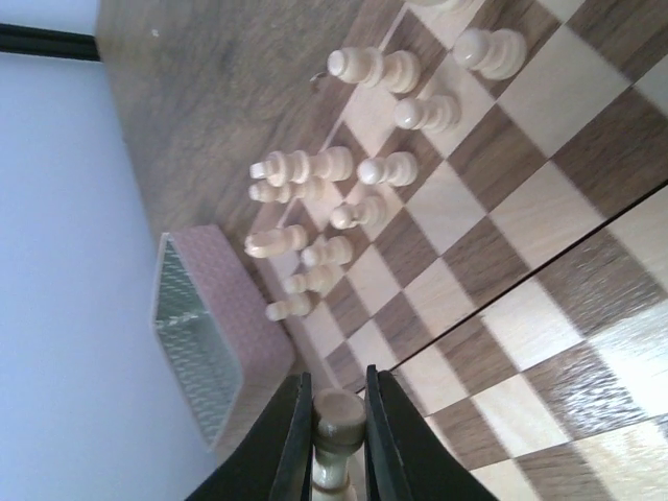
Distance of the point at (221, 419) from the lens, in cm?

45.6 centimetres.

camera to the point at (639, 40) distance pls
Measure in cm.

11.7 centimetres.

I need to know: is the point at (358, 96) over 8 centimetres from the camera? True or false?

True.

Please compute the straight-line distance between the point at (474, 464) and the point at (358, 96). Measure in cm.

18.8 centimetres.

